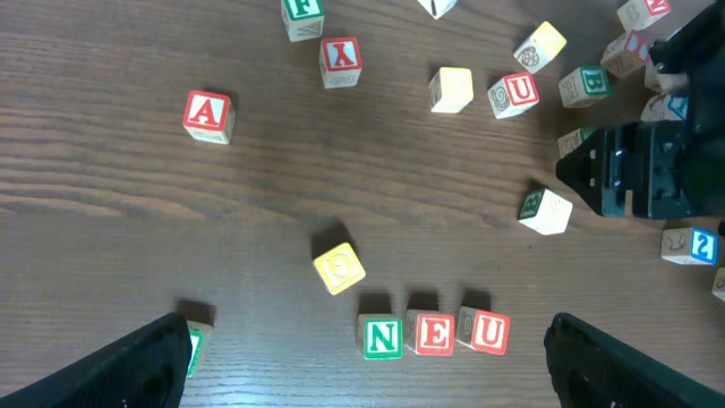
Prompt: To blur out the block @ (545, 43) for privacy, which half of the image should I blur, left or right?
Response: Right.

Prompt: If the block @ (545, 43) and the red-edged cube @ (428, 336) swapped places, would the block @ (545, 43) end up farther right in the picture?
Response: No.

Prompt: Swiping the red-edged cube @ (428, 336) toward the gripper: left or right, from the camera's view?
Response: Left.

